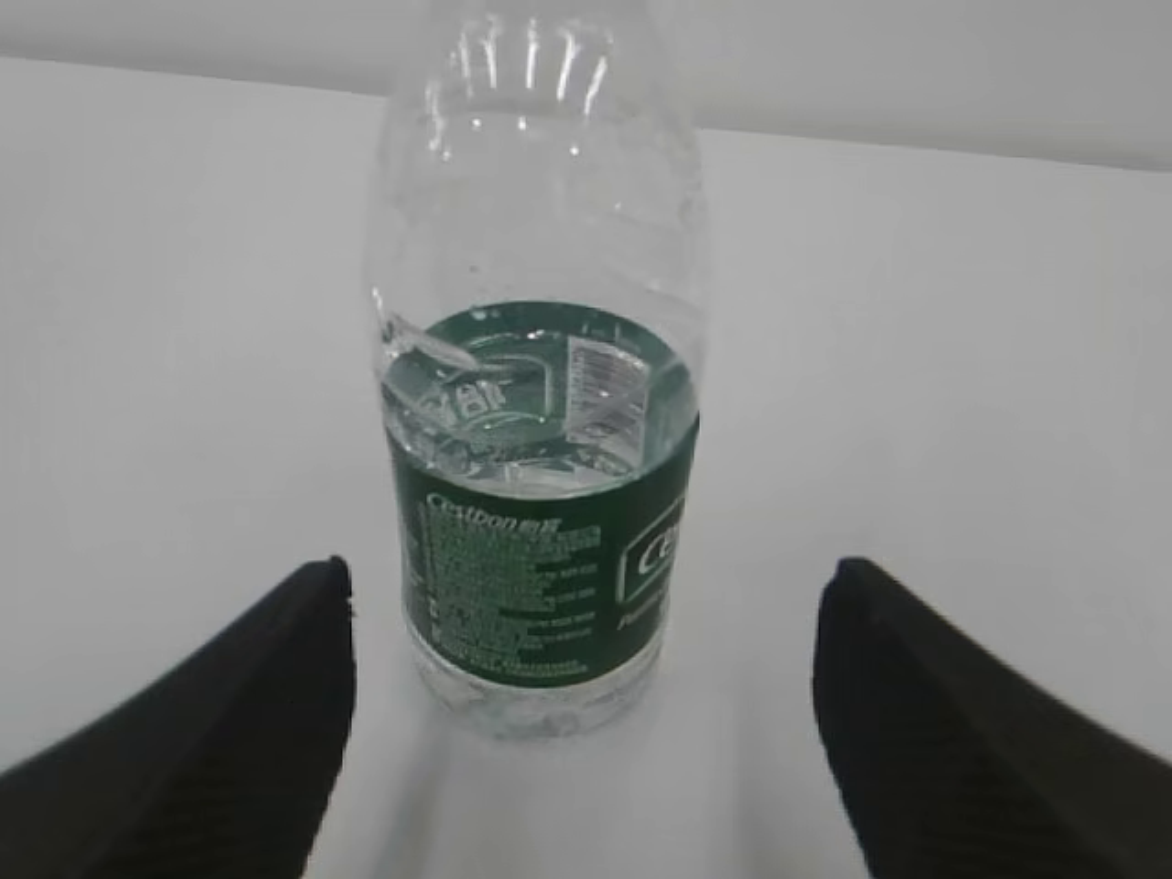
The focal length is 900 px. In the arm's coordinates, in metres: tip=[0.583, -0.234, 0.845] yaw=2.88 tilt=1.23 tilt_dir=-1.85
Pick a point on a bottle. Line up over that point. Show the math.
Bottle: at (539, 242)
Going straight down, the gripper lands at: (556, 854)
Error right in the image ≈ -0.009 m
Error up in the image ≈ 0.242 m
Image right, in the arm's axes = (cos(yaw), sin(yaw)) = (cos(2.88), sin(2.88)) = (-0.966, 0.259)
Image up, in the arm's axes = (-sin(yaw), cos(yaw)) = (-0.259, -0.966)
Move = error right × image right + error up × image up = -0.009 × (-0.966, 0.259) + 0.242 × (-0.259, -0.966) = (-0.054, -0.236) m
Goal = tip + move = (0.583, -0.234) + (-0.054, -0.236) = (0.529, -0.470) m
Length of the move = √((-0.054)² + (-0.236)²) = 0.242 m
Already lined up (within 0.02 m)? 0.242 ≥ 0.02, so no
